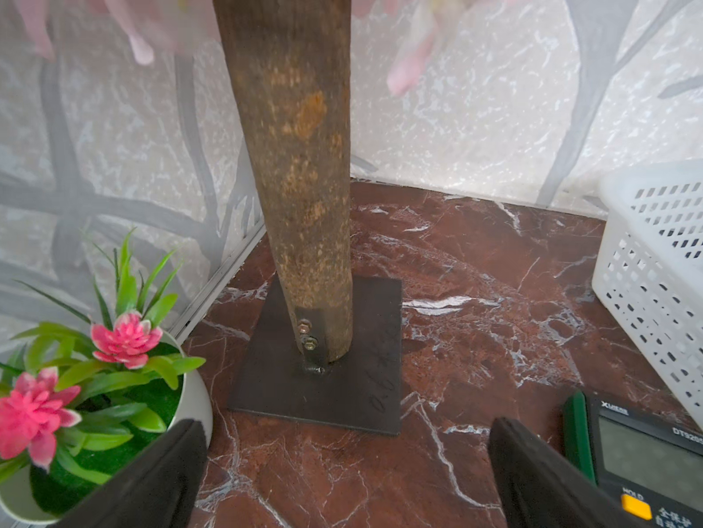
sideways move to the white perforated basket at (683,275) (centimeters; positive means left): -21
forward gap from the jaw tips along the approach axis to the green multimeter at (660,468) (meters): 0.05
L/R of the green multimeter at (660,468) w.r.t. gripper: right
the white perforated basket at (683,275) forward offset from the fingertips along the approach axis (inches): 4
